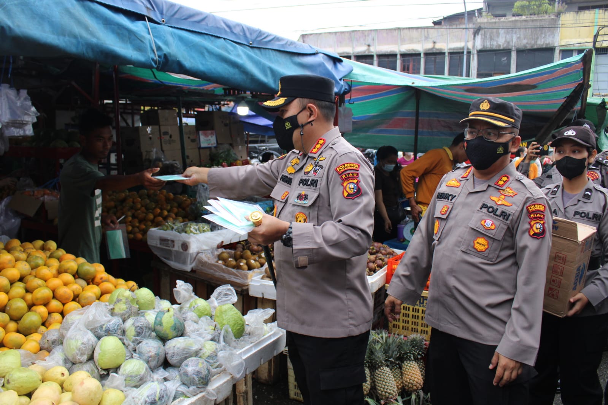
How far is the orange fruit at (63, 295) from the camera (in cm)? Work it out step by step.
Opposite edges: (56, 288), (71, 300)
Real span ≈ 12.1 cm
Apparent span = √((71 - 56)² + (300 - 288)²) = 19 px
Focal length ≈ 410 px
Depth = focal length · real span / apparent span = 410 · 12.1 / 19 = 261.1 cm
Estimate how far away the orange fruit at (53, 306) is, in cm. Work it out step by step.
Opposite edges: (45, 306), (63, 306)
Real span ≈ 10.7 cm
Apparent span = 63 - 45 = 18 px
Depth = focal length · real span / apparent span = 410 · 10.7 / 18 = 243.7 cm
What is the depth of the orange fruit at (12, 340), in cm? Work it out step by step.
Opposite edges: (2, 340), (26, 340)
Real span ≈ 12.5 cm
Apparent span = 26 - 2 = 24 px
Depth = focal length · real span / apparent span = 410 · 12.5 / 24 = 213.5 cm
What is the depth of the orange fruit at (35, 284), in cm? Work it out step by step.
Opposite edges: (26, 289), (44, 280)
Real span ≈ 11.8 cm
Apparent span = √((44 - 26)² + (289 - 280)²) = 20 px
Depth = focal length · real span / apparent span = 410 · 11.8 / 20 = 241.9 cm
